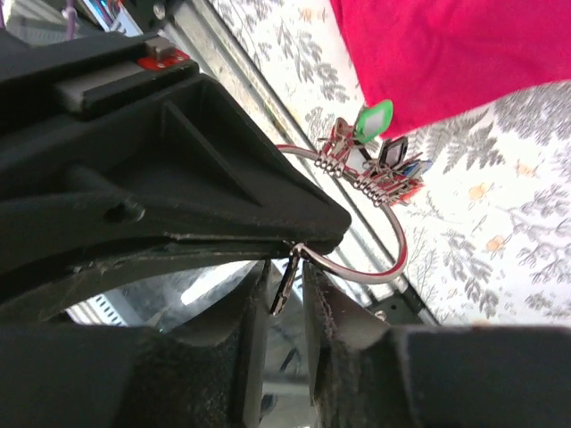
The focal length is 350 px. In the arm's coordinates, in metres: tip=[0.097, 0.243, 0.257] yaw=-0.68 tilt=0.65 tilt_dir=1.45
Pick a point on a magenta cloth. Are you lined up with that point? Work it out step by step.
Magenta cloth: pixel (442, 58)
Spot straight below the gripper: (377, 164)
Offset right in the picture ≈ 0.051 m
Offset up in the picture ≈ 0.099 m
Picture right, in the arm's axes = (cos(yaw), sin(yaw)) = (cos(-0.68), sin(-0.68)) = (0.778, -0.629)
Picture up, in the arm's axes = (-sin(yaw), cos(yaw)) = (0.629, 0.778)
Move = offset right × picture right + offset up × picture up = 0.051 × (0.778, -0.629) + 0.099 × (0.629, 0.778) = (0.102, 0.045) m
Target = tip + move = (0.097, 0.243) + (0.102, 0.045) = (0.199, 0.288) m
Length of the move = √(0.102² + 0.045²) = 0.111 m
Lined up (within 0.02 m)? 0.111 ≥ 0.02, so no
